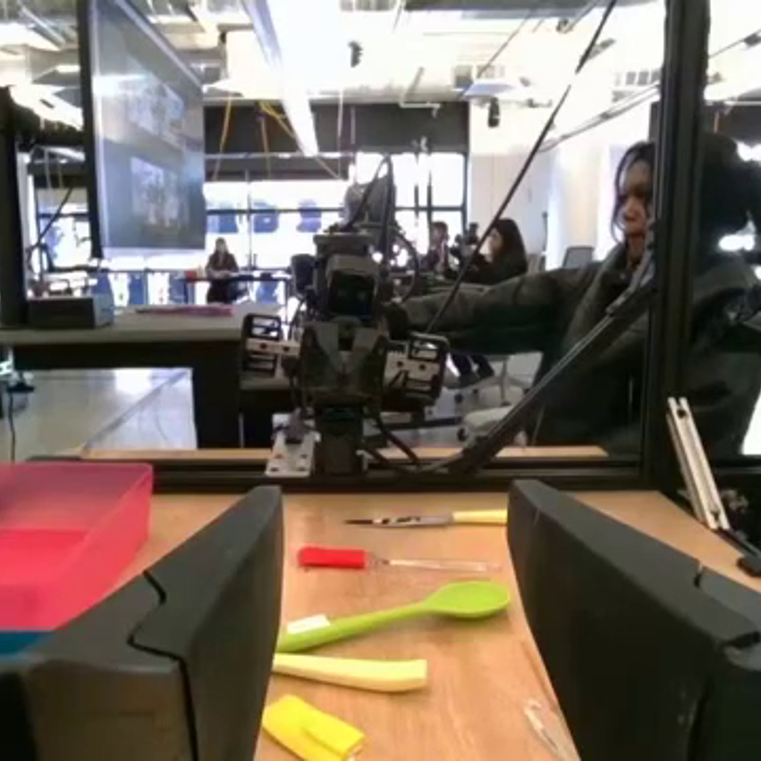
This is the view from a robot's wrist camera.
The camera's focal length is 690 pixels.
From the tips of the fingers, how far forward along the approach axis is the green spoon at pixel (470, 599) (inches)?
The green spoon at pixel (470, 599): 13.2 in.
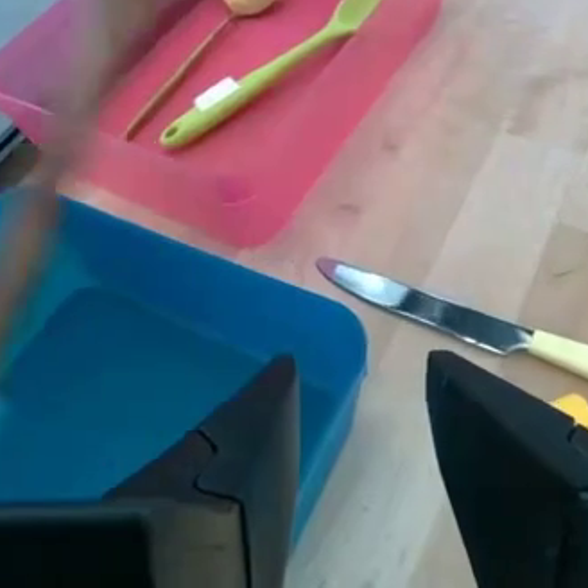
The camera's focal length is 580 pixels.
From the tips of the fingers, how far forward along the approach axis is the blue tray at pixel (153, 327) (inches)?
The blue tray at pixel (153, 327): 6.5 in.
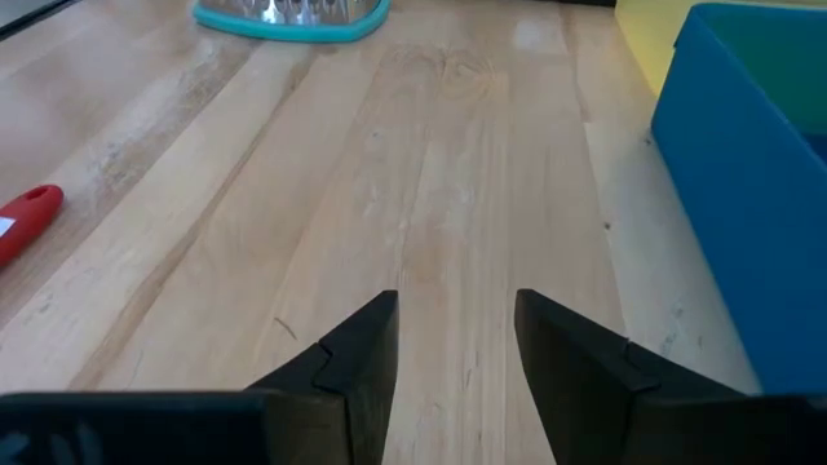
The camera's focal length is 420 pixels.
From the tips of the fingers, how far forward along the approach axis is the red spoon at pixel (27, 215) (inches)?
The red spoon at pixel (27, 215): 2.9 in.
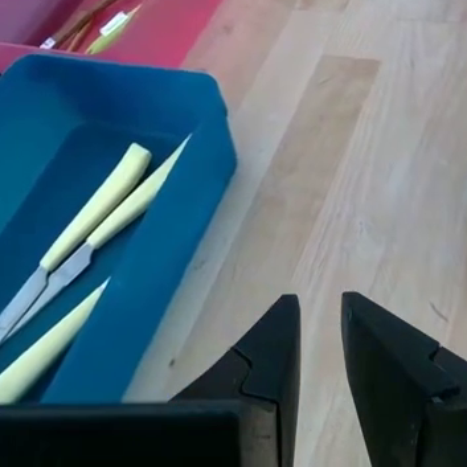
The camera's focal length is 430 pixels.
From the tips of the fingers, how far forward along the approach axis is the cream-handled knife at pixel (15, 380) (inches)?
The cream-handled knife at pixel (15, 380): 4.4 in.
